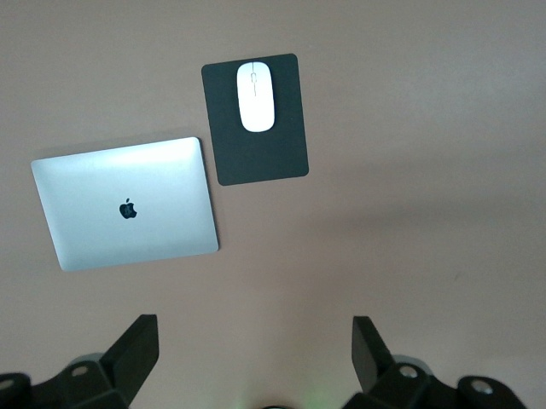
Find the depth of the spot at pixel x=370, y=68. Roughly is fine.
Answer: Approximately 560 mm
Is the spot at pixel x=351, y=314 more in the foreground than the spot at pixel x=241, y=14? Reply YES or NO.
Answer: NO
distance from camera to the spot at pixel x=99, y=227? Roughly is fine.
Answer: Approximately 605 mm
Camera distance of the spot at pixel x=308, y=214? Roughly is fine.
Answer: Approximately 610 mm
Has the spot at pixel x=90, y=385 got more than 70 mm of space between it and the camera? Reply YES or NO.
Answer: YES
I'd like the distance from the camera to the spot at pixel x=386, y=339. Roughly is fine.
Answer: Approximately 663 mm
In three-dimensional space, how far apart are the spot at pixel x=90, y=385 and the spot at pixel x=99, y=227? Roughly is fine.
Answer: Approximately 576 mm
